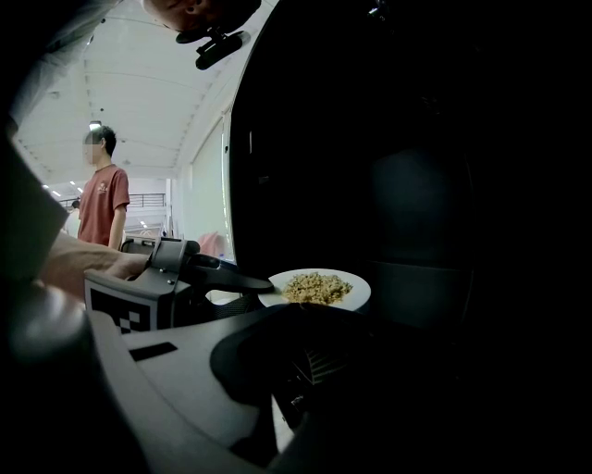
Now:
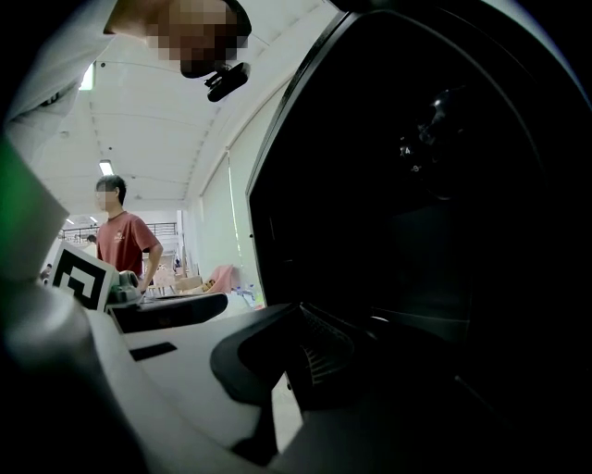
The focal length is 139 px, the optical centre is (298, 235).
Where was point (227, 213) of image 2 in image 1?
[216, 179]
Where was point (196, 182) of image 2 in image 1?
[187, 149]
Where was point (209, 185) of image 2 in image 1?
[200, 152]
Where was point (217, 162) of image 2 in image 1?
[211, 127]
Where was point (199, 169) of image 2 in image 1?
[191, 135]
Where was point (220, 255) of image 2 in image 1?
[206, 223]
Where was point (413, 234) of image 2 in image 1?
[408, 178]
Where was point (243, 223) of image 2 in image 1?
hidden
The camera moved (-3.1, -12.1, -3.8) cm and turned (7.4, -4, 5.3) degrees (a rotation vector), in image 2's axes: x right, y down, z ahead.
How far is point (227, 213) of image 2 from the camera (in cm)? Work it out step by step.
Same point in image 1: (216, 179)
Lens distortion: too large to triangulate
Depth by eye ≈ 186.6 cm
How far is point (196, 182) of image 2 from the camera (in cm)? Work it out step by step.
Same point in image 1: (187, 149)
Lens distortion: too large to triangulate
Depth by eye ≈ 266.0 cm
